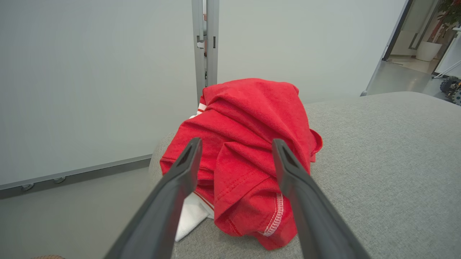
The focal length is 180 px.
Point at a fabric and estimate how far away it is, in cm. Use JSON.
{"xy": [248, 158], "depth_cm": 18.4}
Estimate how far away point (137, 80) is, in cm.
54.8
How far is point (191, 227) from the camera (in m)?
0.217
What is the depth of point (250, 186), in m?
0.173
